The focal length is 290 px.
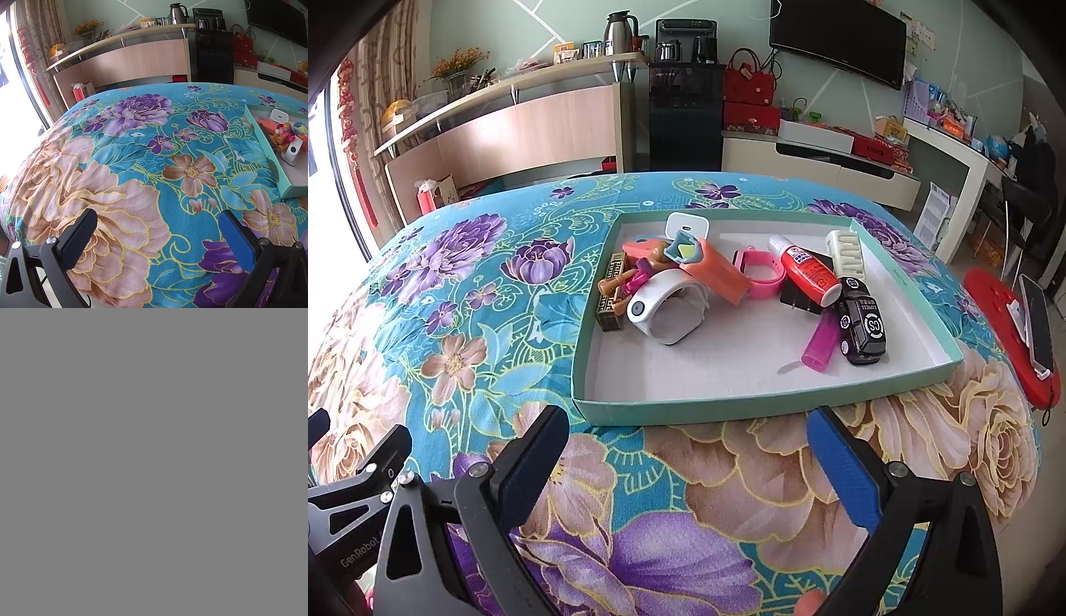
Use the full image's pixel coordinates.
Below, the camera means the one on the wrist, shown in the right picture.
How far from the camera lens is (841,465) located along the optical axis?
77mm

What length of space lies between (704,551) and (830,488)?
3.13 inches

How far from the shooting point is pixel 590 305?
206 millimetres

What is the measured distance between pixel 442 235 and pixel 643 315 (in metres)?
0.450

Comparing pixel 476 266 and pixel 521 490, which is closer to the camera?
pixel 521 490

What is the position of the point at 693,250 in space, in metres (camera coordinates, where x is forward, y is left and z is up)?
(0.174, -0.005, 0.047)

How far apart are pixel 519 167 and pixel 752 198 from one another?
151.2 centimetres

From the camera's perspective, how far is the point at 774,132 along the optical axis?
1248 millimetres

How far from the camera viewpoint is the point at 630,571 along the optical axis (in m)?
0.107

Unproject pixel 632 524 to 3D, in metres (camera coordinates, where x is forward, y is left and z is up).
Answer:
(0.125, 0.028, -0.104)

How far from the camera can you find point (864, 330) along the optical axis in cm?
18.0

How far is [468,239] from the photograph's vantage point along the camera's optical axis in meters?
0.334

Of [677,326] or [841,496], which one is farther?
[677,326]

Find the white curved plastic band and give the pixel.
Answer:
(665, 306)

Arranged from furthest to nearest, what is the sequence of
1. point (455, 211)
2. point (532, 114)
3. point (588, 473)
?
point (532, 114) > point (455, 211) > point (588, 473)

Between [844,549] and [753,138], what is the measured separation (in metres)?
1.497

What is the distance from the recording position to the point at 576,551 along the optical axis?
111mm

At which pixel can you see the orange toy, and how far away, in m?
[715, 273], 0.181 m

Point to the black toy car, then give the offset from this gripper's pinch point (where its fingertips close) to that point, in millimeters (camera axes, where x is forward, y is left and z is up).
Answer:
[861,327], offset (53, -126, 35)

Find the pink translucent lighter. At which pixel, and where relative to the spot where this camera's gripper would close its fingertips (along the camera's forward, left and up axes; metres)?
(822, 340), offset (0.070, -0.101, 0.026)

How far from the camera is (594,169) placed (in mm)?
1485

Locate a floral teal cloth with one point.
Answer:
[488, 332]
